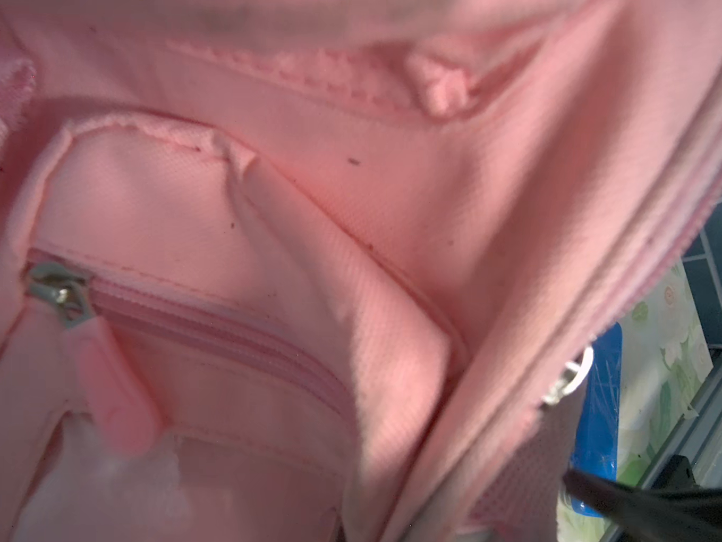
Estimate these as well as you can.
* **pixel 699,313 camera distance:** 0.495m
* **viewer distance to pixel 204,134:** 0.076m
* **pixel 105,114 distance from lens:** 0.079m
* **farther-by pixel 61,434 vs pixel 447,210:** 0.026m
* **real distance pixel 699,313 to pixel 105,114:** 0.688m
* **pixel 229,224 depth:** 0.080m
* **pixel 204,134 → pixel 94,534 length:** 0.092m
